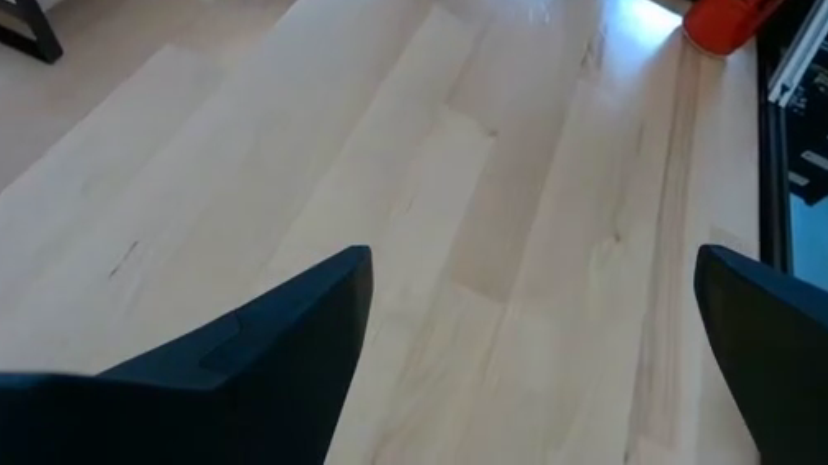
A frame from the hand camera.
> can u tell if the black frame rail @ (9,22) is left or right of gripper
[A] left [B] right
[A]
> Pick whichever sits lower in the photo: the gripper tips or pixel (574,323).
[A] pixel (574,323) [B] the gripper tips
[A]
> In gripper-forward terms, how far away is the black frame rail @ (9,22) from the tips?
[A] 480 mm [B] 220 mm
[B]
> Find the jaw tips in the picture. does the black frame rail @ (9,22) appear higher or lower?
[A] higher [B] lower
[A]
